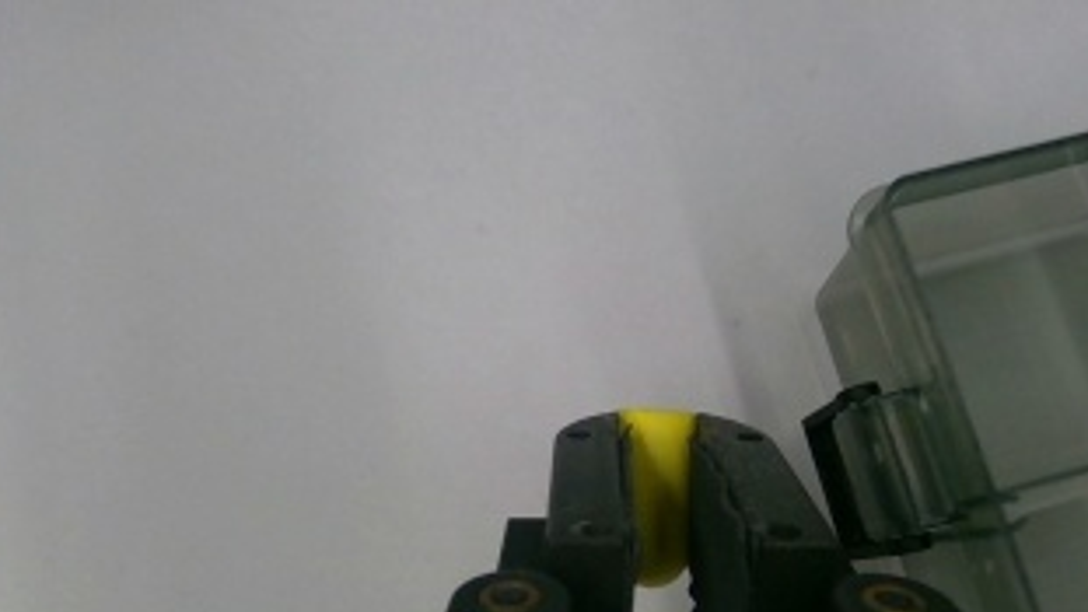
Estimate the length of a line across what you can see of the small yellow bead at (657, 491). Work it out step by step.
Real size ≈ 2.1 cm
Opposite edges: (657, 410), (657, 585)
Apparent size = 585 − 410 = 175 px
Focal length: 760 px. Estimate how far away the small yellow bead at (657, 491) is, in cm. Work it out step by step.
Depth = focal length × real size ÷ apparent size = 760 × 2.1 ÷ 175 = 9.1 cm
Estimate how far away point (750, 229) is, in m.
0.16
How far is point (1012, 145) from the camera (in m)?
0.16
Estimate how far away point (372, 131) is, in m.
0.16
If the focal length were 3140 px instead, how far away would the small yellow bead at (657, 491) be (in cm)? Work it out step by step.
Depth = focal length × real size ÷ apparent size = 3140 × 2.1 ÷ 175 = 37.7 cm
